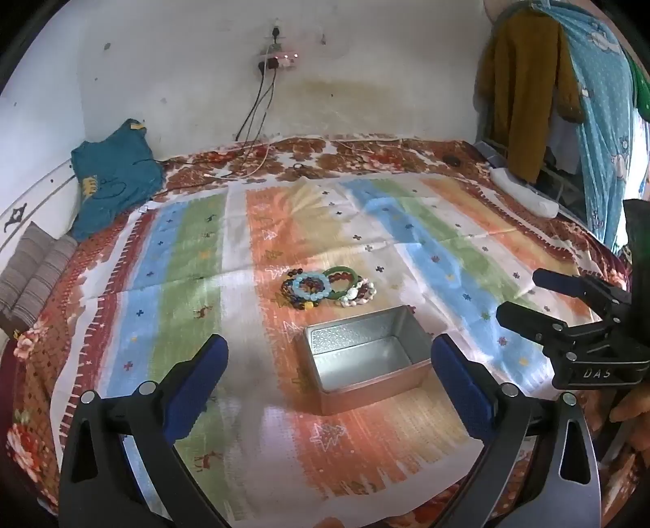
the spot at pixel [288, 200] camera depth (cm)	67.8
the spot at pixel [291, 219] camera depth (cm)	60.1
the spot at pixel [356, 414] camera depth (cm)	25.9
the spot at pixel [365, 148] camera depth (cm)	100.7
